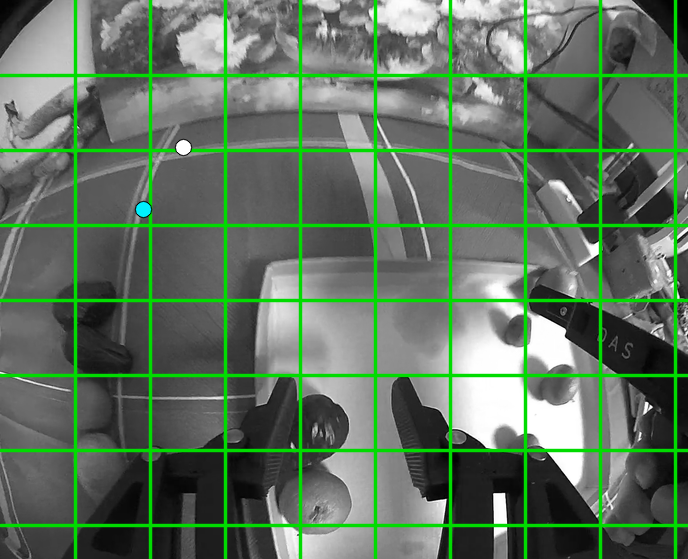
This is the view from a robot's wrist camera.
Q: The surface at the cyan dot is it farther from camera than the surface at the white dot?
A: no
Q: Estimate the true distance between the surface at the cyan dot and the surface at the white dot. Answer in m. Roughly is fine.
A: 0.09 metres
